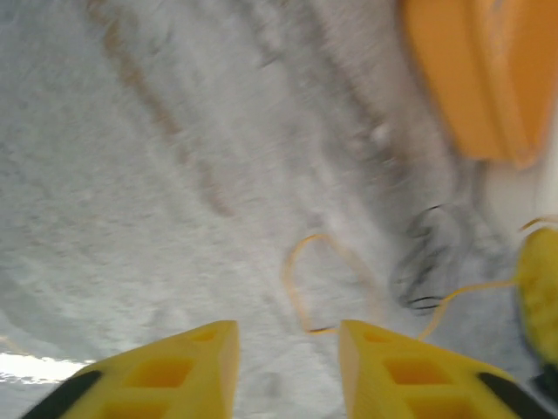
Am I right that point (171, 243) is closer to the camera than point (321, 194), or not?
1) No
2) Yes
2) Yes
Could you estimate how far point (355, 83) is from the camera?
1) 15.7 cm
2) 25.7 cm
2) 25.7 cm
What's the distance to point (70, 138) from the camera position?
1) 23.6 cm
2) 40.6 cm
3) 13.7 cm
3) 13.7 cm
Of point (103, 32) and point (219, 19), which one is farther from the camera?
1) point (219, 19)
2) point (103, 32)
1) point (219, 19)
Depth to point (10, 95), please.
1) 7.7 cm
2) 12.3 cm
2) 12.3 cm
What's the straight distance from point (355, 83) over to point (321, 194)?
1) 13.0 cm
2) 8.9 cm
2) 8.9 cm
